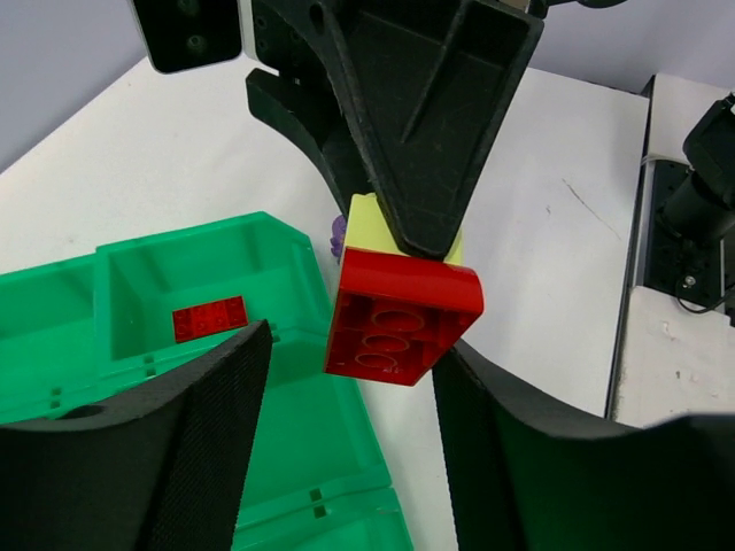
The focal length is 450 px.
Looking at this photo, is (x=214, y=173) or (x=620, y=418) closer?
(x=620, y=418)

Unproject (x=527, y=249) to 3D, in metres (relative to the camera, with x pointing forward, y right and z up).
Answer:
(0.481, 0.173, 0.031)

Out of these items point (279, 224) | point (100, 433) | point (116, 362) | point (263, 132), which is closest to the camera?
point (100, 433)

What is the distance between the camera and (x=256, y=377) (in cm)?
13.4

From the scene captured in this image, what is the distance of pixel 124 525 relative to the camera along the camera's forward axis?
65mm

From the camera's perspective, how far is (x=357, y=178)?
16.3cm

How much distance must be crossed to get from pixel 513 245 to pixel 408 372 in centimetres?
38.2

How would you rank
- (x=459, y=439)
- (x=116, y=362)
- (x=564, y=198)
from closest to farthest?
(x=459, y=439), (x=116, y=362), (x=564, y=198)

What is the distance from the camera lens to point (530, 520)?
64 mm

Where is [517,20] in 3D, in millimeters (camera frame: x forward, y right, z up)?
(130, 44, 75)

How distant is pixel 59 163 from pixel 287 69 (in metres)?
0.482

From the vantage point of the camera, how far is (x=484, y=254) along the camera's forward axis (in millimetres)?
477

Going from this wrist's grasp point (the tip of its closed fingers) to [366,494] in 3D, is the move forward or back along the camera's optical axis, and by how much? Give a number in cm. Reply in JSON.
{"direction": "forward", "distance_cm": 14.7}

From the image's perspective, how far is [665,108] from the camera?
605mm

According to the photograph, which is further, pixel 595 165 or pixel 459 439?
pixel 595 165

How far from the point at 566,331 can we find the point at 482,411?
0.386m

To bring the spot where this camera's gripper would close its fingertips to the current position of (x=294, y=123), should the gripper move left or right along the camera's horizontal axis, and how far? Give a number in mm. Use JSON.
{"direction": "left", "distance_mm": 23}

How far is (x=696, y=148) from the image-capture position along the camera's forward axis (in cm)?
41.1

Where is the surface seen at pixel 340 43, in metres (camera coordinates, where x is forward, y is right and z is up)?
(0.129, -0.007, 0.068)

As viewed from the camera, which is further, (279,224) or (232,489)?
(279,224)

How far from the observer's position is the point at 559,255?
18.81 inches

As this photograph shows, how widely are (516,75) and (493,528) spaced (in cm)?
11.9

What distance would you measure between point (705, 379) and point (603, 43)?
49.0 cm

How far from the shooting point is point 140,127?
56.9cm

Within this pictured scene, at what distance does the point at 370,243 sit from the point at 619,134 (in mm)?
600

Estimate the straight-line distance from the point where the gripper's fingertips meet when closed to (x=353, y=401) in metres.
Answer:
0.217

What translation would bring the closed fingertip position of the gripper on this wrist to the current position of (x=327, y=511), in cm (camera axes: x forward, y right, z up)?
(12.3, -1.7, -12.4)
